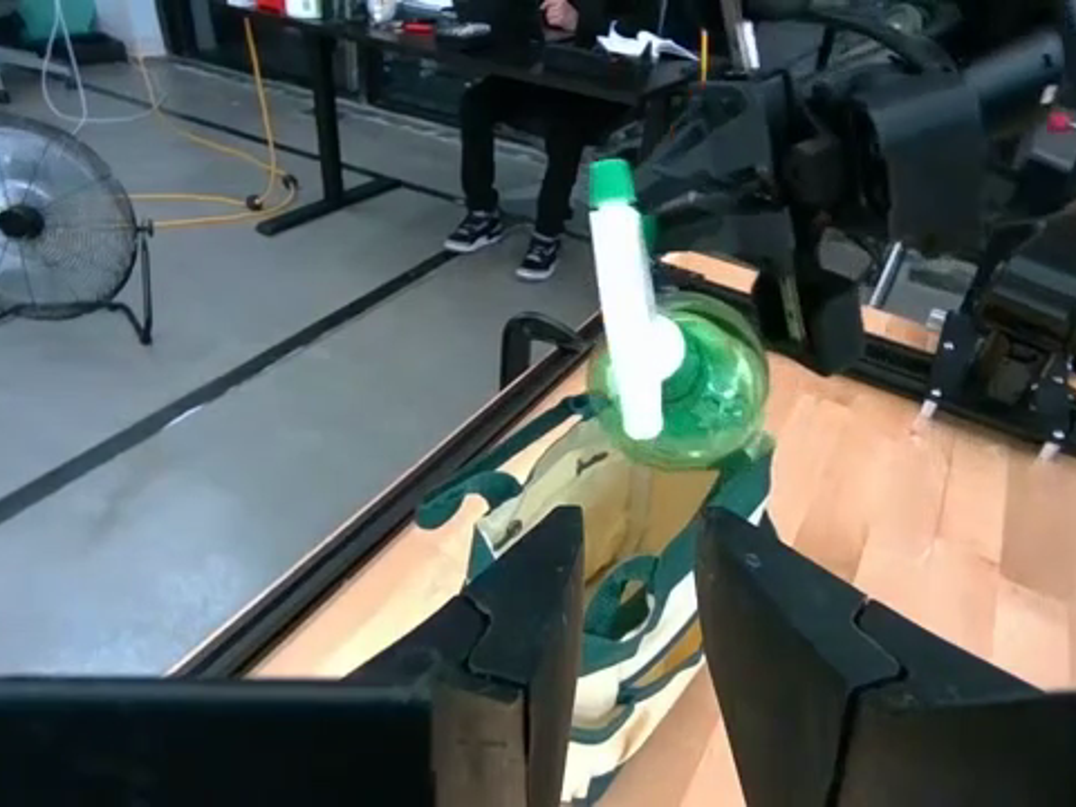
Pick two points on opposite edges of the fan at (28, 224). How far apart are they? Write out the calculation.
True span ~ 53.6 cm
Edge pixels: (28, 119), (28, 317)
Apparent span = 317 - 119 = 198 px
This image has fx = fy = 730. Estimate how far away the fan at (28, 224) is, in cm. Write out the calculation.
Distance = focal length * true span / apparent span = 730 * 53.6 / 198 = 197.6 cm
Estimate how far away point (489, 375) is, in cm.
220.0
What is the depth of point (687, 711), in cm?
42.3
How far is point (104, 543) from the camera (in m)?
1.55
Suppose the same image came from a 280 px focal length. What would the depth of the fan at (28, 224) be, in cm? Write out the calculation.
Distance = focal length * true span / apparent span = 280 * 53.6 / 198 = 75.8 cm
